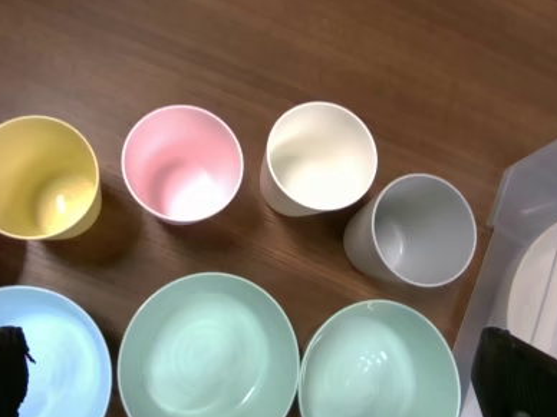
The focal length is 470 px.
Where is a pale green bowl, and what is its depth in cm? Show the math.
Position in the image: (210, 357)
Edges: (119, 357), (299, 357)
Apparent span = 299 − 119 = 180 px
Physical span ≈ 12.2 cm
Depth = focal length × physical span ÷ apparent span = 470 × 12.2 ÷ 180 = 31.9 cm
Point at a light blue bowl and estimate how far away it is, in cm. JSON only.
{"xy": [62, 409], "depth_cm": 32.4}
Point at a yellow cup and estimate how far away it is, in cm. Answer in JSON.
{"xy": [33, 169], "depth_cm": 33.8}
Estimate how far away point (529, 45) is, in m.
0.469
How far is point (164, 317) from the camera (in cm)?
34.4
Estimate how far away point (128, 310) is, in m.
0.348
